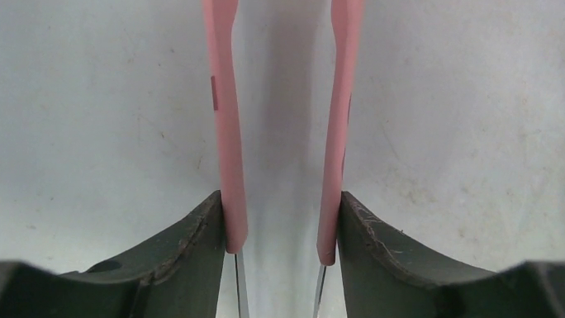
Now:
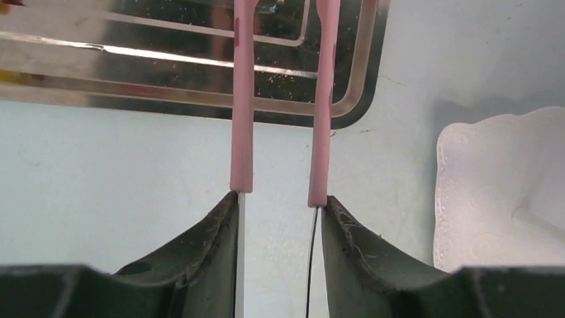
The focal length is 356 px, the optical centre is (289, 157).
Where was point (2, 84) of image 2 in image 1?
out of view
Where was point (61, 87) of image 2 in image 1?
out of view
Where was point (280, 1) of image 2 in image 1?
out of view
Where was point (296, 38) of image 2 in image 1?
out of view
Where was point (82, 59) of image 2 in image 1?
out of view
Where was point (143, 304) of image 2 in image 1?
on the gripper
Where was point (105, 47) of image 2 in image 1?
out of view
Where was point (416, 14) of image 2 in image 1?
out of view
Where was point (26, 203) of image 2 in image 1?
out of view
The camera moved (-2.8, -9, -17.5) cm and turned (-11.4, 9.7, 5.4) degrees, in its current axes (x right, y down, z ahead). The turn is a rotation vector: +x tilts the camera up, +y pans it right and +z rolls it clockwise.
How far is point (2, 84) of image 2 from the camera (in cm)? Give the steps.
Match in image 1: out of view, so can't triangulate
Estimated depth ≈ 24.3 cm
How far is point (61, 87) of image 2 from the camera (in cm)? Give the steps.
Match in image 1: out of view, so can't triangulate
Estimated depth ≈ 25.1 cm
